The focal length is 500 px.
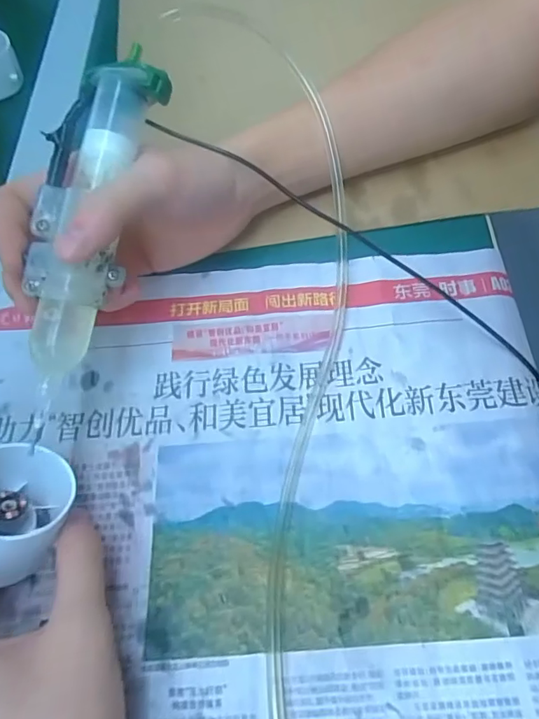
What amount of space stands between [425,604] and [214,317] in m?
0.185

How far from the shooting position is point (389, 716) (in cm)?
23.8

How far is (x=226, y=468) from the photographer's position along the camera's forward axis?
28.0cm

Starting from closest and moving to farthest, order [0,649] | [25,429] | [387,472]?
1. [0,649]
2. [387,472]
3. [25,429]

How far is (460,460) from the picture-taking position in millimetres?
265

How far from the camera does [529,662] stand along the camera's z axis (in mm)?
235

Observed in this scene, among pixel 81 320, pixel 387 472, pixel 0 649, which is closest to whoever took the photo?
pixel 0 649

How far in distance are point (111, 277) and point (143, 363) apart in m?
0.071

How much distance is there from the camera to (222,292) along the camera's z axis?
31.7 cm

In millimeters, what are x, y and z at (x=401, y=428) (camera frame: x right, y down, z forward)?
(72, 34, 275)

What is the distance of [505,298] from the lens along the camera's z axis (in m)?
0.293

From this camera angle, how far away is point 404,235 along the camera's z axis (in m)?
0.315

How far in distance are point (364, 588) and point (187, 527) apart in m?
0.091

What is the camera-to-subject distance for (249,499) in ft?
0.897

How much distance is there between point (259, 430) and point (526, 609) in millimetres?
149

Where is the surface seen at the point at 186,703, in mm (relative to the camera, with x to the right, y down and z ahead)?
(-34, 145, 248)

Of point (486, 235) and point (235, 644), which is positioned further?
point (486, 235)

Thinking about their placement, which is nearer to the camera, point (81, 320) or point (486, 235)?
point (81, 320)

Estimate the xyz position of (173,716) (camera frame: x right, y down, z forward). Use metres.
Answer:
(-0.040, 0.149, 0.247)

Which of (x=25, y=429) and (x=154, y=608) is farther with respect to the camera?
(x=25, y=429)

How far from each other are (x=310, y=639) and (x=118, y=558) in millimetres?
100

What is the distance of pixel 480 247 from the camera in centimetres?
30.5
